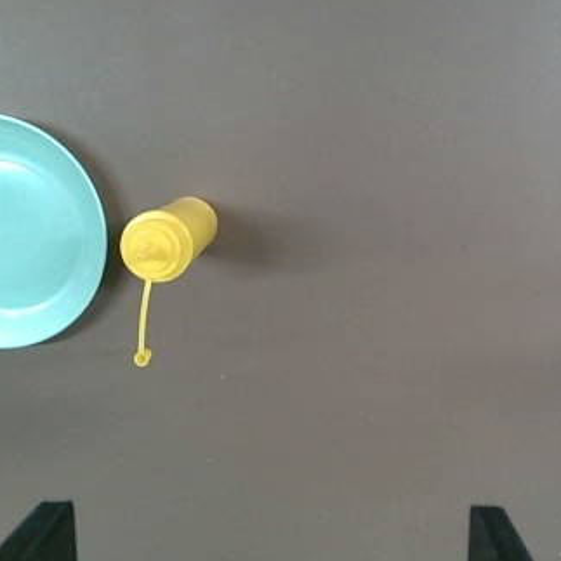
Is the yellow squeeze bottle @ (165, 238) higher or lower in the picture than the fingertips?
higher
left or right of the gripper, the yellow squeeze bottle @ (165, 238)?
left
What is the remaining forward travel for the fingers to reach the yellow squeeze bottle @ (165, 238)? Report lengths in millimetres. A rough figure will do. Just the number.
276
